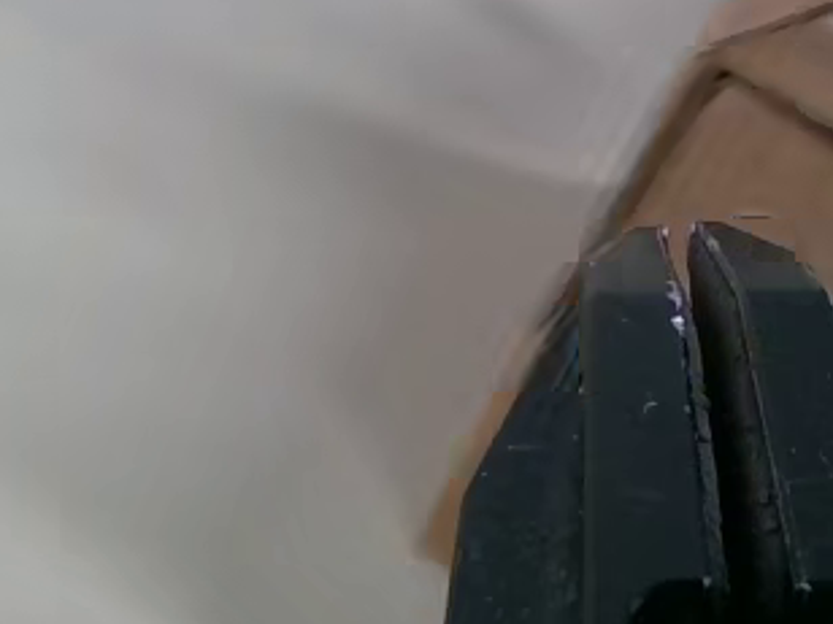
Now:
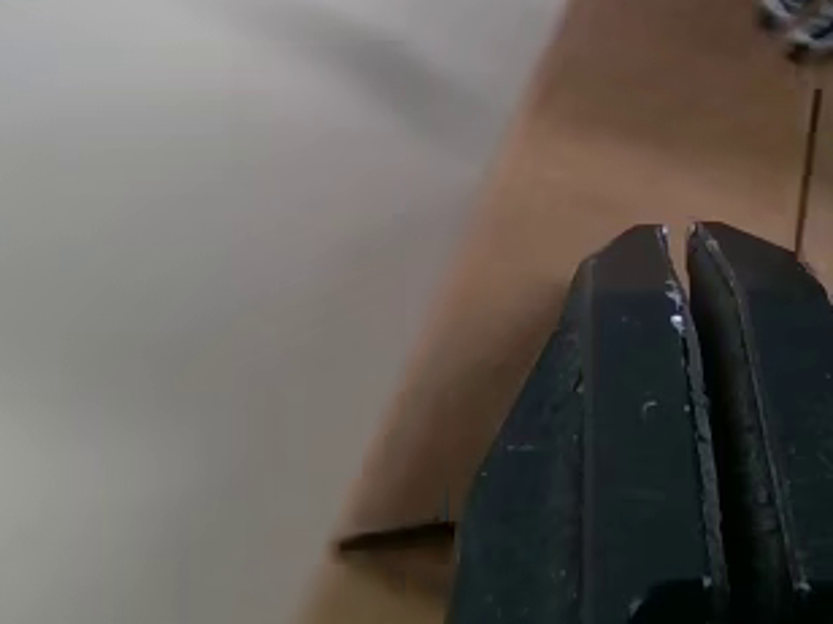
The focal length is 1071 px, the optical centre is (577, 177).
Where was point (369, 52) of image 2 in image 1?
[539, 83]
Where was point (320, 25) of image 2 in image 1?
[502, 58]
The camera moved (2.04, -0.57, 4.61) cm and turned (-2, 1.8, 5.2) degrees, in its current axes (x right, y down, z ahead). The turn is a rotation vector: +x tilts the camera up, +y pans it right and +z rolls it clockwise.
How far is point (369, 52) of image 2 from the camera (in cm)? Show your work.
In image 1: (539, 83)
Lens distortion: small
With the camera's turn undone = (539, 83) rotated by (2, -1.8, -5.2) degrees = (495, 50)
Shift in x = 495 - 369 = 126 px
Pixels from centre = 495 - 577 = -82 px
Depth = (focal length × move right - pixels from centre × move ahead) / shift = (1071 × 2.04 - (-82) × 4.61) / 126 = (2184.84 - (-378.02)) / 126 = 2562.86 / 126 = 20.3 cm
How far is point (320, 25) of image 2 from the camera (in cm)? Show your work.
In image 1: (502, 58)
Lens distortion: small
With the camera's turn undone = (502, 58) rotated by (2, -1.8, -5.2) degrees = (455, 29)
Shift in x = 455 - 320 = 135 px
Pixels from centre = 455 - 577 = -122 px
Depth = (focal length × move right - pixels from centre × move ahead) / shift = (1071 × 2.04 - (-122) × 4.61) / 135 = (2184.84 - (-562.42)) / 135 = 2747.26 / 135 = 20.4 cm
